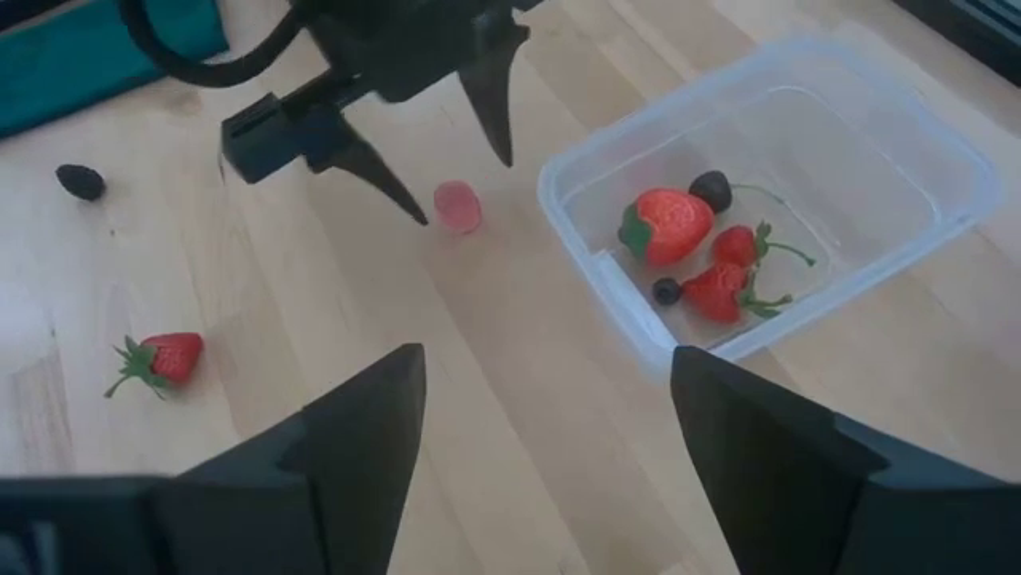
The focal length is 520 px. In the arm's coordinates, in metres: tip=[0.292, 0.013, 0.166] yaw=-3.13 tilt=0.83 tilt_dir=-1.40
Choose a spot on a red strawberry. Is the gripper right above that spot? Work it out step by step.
Red strawberry: pixel (718, 293)
Going straight down, the gripper lands at: (588, 473)
Offset right in the image ≈ 0.077 m
Offset up in the image ≈ 0.091 m
Image right, in the arm's axes = (cos(yaw), sin(yaw)) = (cos(-3.13), sin(-3.13)) = (-1.000, -0.012)
Image up, in the arm's axes = (-sin(yaw), cos(yaw)) = (0.012, -1.000)
Move = offset right · image right + offset up · image up = 0.077 · (-1.000, -0.012) + 0.091 · (0.012, -1.000) = (-0.076, -0.092) m
Goal = tip + move = (0.292, 0.013) + (-0.076, -0.092) = (0.216, -0.079) m
Length of the move = √((-0.076)² + (-0.092)²) = 0.119 m
Lined up (within 0.02 m)? 0.119 ≥ 0.02, so no
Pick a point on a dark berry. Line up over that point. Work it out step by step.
Dark berry: pixel (80, 178)
Going straight down, the gripper lands at: (588, 473)
Offset right in the image ≈ -0.359 m
Offset up in the image ≈ 0.206 m
Image right, in the arm's axes = (cos(yaw), sin(yaw)) = (cos(-3.13), sin(-3.13)) = (-1.000, -0.012)
Image up, in the arm's axes = (-sin(yaw), cos(yaw)) = (0.012, -1.000)
Move = offset right · image right + offset up · image up = -0.359 · (-1.000, -0.012) + 0.206 · (0.012, -1.000) = (0.361, -0.202) m
Goal = tip + move = (0.292, 0.013) + (0.361, -0.202) = (0.653, -0.189) m
Length of the move = √(0.361² + (-0.202)²) = 0.414 m
Lined up before moving (within 0.02 m)? 0.414 ≥ 0.02, so no
